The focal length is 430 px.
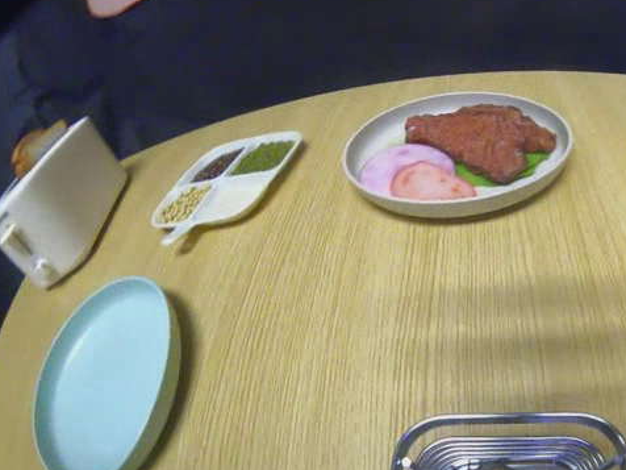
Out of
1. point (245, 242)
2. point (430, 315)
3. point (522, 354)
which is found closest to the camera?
point (522, 354)

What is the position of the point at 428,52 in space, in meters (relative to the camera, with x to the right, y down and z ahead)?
(0.136, -0.331, 0.607)

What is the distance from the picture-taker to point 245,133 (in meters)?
0.643

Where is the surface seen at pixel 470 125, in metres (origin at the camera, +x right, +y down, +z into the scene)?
(0.133, -0.121, 0.376)

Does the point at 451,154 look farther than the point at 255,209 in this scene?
No

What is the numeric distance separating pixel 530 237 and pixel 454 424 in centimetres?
16.4

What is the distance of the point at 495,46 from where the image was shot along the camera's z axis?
0.560m

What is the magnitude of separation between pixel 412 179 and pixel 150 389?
28.5cm

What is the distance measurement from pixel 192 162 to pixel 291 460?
520 mm

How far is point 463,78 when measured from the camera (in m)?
0.559

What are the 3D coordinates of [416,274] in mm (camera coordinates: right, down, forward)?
(73, 32, 297)

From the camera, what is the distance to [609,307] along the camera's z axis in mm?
217

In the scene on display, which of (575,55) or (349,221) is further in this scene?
(575,55)

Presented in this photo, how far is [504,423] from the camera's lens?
191 mm

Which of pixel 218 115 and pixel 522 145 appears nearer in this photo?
pixel 522 145

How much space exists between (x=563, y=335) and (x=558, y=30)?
541 mm

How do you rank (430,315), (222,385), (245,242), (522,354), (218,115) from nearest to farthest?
1. (522,354)
2. (430,315)
3. (222,385)
4. (245,242)
5. (218,115)

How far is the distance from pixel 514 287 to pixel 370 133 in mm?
256

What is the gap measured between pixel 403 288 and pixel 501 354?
0.090 meters

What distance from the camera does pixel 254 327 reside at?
12.85 inches

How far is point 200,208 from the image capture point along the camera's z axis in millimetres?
472

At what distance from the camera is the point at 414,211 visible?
0.327 metres

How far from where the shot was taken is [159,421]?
277 mm
